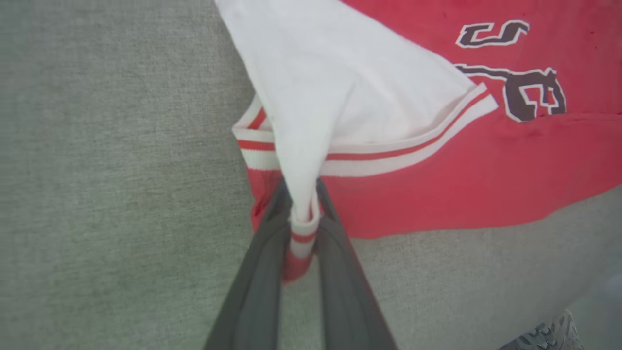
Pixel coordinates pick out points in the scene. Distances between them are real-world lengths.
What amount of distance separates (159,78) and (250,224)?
0.288 ft

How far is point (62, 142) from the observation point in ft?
0.35

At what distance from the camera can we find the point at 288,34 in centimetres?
12.5

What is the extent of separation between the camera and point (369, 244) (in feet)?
0.48

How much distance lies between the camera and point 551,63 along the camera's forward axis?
0.617ft

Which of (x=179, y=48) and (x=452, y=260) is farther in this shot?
(x=452, y=260)

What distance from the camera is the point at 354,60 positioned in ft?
0.45

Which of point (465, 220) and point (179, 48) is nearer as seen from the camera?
point (179, 48)

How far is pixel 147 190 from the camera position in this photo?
11.3cm

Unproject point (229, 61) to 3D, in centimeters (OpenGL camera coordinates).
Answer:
(-4.4, 5.7, -13.0)

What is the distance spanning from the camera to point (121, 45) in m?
0.12

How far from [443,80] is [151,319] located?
21.2 centimetres

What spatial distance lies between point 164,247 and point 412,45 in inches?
7.16

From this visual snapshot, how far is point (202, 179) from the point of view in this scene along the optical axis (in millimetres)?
120

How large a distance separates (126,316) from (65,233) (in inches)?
1.88

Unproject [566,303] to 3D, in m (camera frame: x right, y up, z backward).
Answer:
(0.245, -0.131, -0.209)

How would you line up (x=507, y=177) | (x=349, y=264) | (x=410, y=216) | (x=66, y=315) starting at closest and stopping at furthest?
1. (x=349, y=264)
2. (x=66, y=315)
3. (x=410, y=216)
4. (x=507, y=177)

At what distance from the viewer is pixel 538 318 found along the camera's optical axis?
195 mm

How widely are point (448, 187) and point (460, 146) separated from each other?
0.03m

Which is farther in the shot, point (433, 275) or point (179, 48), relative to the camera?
point (433, 275)

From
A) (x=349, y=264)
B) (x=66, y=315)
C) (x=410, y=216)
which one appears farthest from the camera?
(x=410, y=216)

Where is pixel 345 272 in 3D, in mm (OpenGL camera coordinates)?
(9, -27, -61)

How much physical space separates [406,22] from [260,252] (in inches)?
6.63
